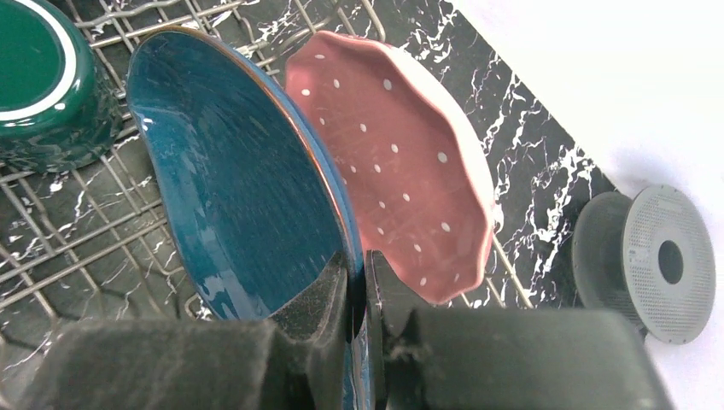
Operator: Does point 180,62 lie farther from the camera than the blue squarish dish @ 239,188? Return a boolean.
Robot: false
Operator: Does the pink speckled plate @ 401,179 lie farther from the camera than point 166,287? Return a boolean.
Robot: false
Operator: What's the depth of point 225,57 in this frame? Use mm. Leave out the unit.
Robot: 133
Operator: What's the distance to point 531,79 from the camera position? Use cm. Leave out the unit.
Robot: 47.7
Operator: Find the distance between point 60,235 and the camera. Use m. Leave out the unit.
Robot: 0.256
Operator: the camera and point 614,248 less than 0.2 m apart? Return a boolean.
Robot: false
